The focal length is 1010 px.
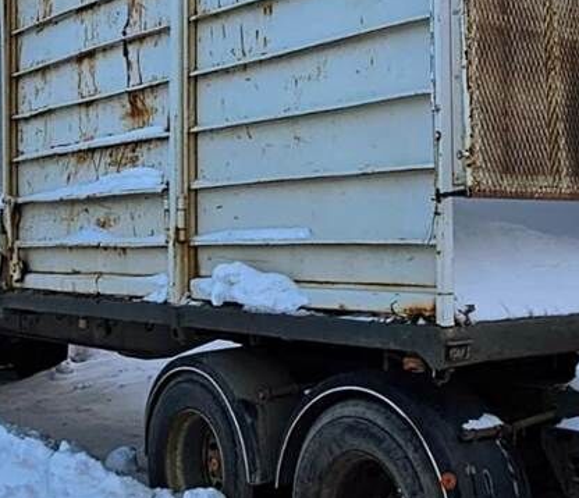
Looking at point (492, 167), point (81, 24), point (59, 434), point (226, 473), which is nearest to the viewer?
point (492, 167)

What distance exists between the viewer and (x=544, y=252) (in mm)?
4080

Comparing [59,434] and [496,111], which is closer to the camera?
[496,111]

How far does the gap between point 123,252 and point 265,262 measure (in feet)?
4.10

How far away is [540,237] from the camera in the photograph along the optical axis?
13.7 feet

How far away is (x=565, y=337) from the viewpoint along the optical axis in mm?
3802

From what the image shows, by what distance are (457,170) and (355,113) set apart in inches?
23.2

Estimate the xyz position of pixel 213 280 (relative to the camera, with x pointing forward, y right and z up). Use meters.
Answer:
(4.62, -0.34, -0.14)

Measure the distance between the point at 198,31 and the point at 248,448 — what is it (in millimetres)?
1888

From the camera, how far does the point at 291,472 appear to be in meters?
4.40

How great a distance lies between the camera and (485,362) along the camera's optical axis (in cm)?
384

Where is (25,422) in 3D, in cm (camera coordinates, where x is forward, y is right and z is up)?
(787, -198, -129)

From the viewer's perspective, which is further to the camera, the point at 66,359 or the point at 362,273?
the point at 66,359

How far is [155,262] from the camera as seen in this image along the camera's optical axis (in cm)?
507

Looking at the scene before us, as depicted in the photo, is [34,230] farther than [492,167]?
Yes

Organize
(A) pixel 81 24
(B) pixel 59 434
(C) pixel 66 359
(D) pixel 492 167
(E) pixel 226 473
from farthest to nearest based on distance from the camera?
(C) pixel 66 359, (B) pixel 59 434, (A) pixel 81 24, (E) pixel 226 473, (D) pixel 492 167

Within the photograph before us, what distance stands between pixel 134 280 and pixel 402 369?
6.09 feet

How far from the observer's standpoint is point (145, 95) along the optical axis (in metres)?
5.04

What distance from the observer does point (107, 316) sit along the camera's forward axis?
541 cm

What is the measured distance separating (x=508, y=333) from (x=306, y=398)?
102 centimetres

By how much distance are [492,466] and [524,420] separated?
0.25 m

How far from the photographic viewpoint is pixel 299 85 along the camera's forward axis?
4.07 meters

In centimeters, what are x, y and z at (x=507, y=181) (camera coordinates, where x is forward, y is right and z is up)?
(347, 75, 23)
